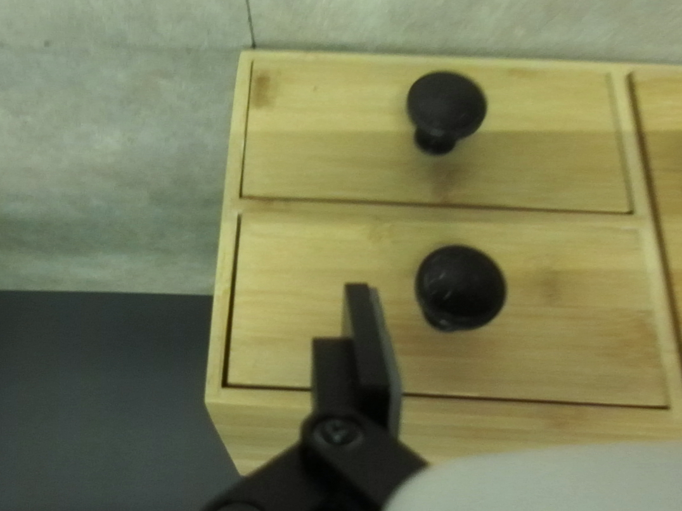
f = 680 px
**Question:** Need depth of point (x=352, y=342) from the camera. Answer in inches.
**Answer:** 5.2 in.

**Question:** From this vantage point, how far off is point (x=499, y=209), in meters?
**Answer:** 0.271 m.

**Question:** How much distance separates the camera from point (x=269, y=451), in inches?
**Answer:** 12.1 in.

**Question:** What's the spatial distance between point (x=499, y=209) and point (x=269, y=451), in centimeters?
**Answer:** 14.9 cm.

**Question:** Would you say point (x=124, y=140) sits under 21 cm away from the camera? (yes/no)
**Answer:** No.

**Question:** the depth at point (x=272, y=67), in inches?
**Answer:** 11.7 in.

